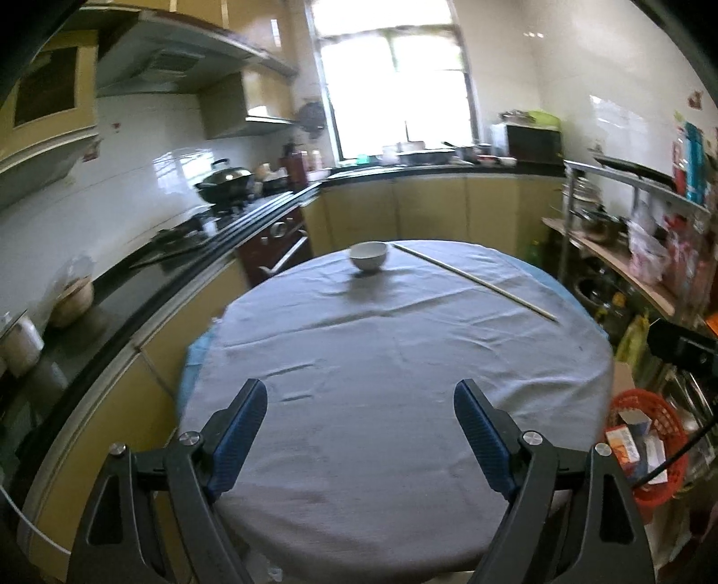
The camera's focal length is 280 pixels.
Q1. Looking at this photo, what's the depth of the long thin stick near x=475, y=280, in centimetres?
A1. about 60.6 centimetres

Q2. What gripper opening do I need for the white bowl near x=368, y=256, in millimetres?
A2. about 102 millimetres

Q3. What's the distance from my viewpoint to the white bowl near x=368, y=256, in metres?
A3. about 0.735 metres

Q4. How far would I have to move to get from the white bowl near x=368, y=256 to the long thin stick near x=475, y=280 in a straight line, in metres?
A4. about 0.289 metres

